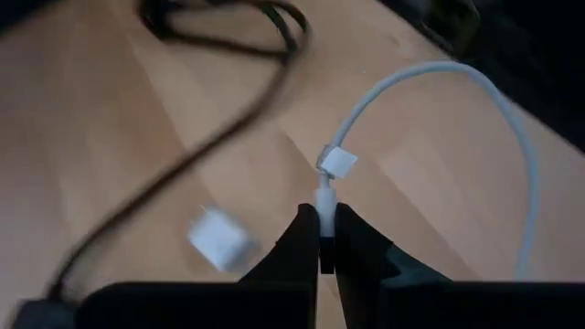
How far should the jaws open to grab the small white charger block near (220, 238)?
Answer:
Around 46 mm
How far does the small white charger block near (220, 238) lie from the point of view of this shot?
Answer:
Around 220 mm
